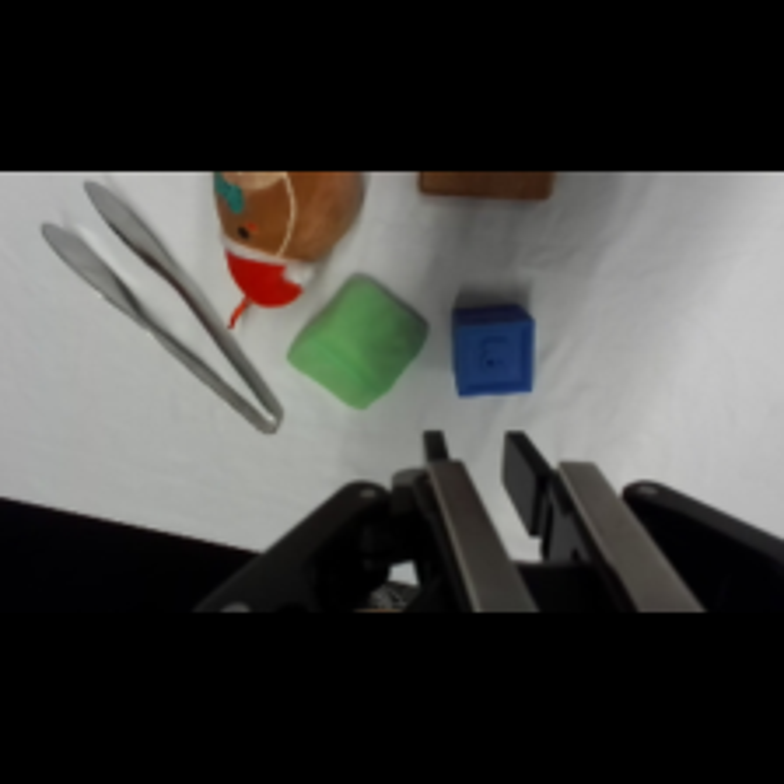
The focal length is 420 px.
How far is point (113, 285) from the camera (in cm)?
35.8
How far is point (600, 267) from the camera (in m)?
0.33
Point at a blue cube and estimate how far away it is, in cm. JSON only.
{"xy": [495, 348], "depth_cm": 31.0}
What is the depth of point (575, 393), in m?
0.37
